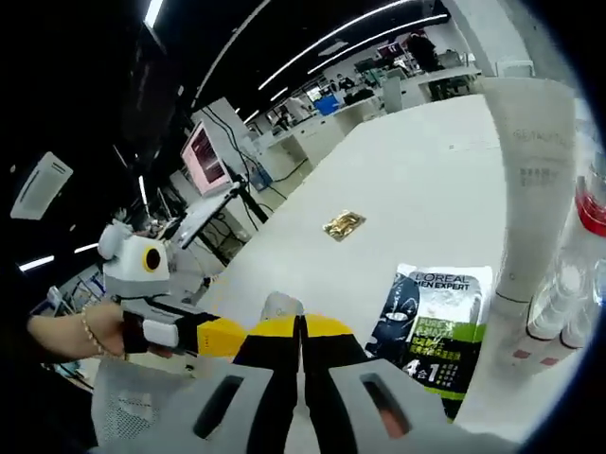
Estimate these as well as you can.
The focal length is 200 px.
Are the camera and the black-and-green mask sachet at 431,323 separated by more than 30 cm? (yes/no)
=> no
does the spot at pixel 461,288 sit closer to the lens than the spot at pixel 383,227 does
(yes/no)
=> yes
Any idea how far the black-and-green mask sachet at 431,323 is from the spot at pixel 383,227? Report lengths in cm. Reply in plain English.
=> The Euclidean distance from the black-and-green mask sachet at 431,323 to the spot at pixel 383,227 measures 17.9 cm.
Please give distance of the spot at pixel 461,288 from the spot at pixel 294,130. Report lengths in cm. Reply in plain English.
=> Going straight from the spot at pixel 461,288 to the spot at pixel 294,130 covers 323.7 cm.
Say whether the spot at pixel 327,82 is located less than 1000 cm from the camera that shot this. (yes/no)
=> yes
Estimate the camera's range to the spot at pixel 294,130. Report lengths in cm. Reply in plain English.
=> The distance from the camera to the spot at pixel 294,130 comes out to 294.5 cm.
